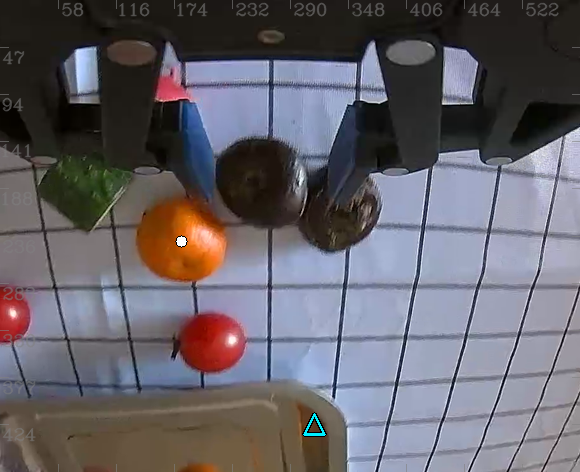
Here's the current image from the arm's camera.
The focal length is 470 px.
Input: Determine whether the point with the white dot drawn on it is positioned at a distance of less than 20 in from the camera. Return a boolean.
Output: true
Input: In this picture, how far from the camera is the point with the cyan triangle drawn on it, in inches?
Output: approximately 10.7 in
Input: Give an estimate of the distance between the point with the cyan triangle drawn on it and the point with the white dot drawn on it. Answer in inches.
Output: approximately 5.6 in
